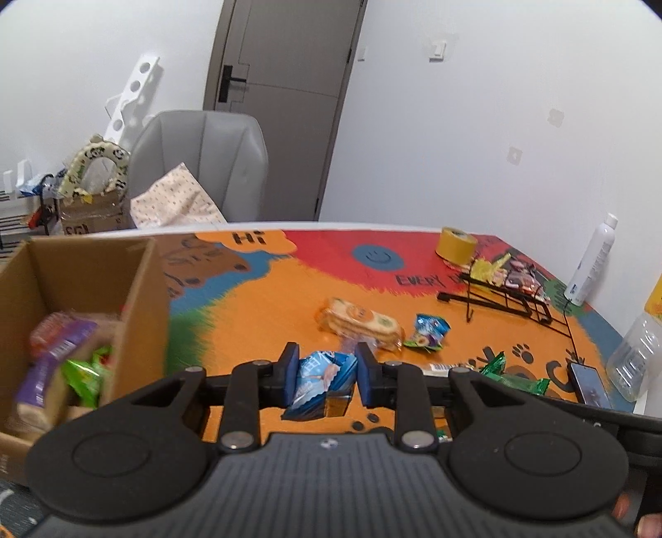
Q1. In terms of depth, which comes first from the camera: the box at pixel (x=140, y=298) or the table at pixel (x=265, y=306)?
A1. That would be the box.

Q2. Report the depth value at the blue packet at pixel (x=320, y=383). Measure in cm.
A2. Approximately 12.4 cm.

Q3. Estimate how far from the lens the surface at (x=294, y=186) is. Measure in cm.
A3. Around 200.8 cm.

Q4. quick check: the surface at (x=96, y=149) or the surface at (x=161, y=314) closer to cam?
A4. The surface at (x=161, y=314) is nearer the lens.

